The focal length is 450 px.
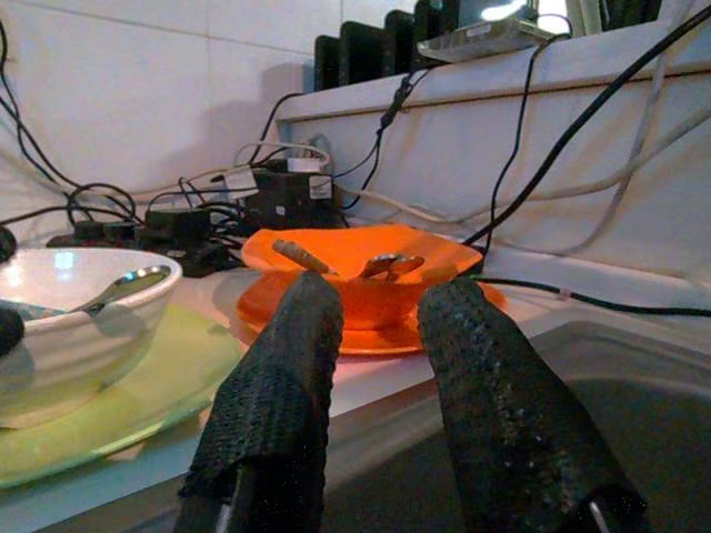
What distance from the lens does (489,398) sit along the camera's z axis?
0.066m

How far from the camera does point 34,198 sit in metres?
0.644

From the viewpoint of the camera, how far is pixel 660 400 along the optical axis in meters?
0.278

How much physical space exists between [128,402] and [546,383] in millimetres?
230

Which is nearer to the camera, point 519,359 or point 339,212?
point 519,359

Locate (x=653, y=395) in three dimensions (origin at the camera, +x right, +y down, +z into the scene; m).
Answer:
(0.190, 0.086, 0.280)

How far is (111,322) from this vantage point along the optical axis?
195 millimetres

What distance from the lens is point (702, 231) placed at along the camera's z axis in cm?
34.4

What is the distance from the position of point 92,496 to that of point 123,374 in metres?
0.073

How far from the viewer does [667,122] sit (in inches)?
13.59

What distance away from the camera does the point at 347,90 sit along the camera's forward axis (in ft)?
2.169

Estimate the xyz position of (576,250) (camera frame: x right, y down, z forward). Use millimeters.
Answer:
(214, -10, 426)

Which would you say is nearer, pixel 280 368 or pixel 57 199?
pixel 280 368

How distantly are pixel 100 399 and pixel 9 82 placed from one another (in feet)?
1.884

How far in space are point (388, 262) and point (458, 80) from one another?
0.332m

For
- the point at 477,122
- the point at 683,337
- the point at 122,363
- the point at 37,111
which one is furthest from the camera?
the point at 37,111

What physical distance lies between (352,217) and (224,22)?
41.1cm

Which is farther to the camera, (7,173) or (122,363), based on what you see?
(7,173)

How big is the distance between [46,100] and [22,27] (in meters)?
0.091

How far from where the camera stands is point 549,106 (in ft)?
1.385

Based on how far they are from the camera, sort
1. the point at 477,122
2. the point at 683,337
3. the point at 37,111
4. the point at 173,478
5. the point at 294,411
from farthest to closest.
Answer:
the point at 37,111
the point at 477,122
the point at 683,337
the point at 173,478
the point at 294,411

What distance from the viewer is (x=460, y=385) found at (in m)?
0.074

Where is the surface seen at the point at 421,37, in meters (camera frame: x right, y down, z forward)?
(0.094, -0.308, 0.610)
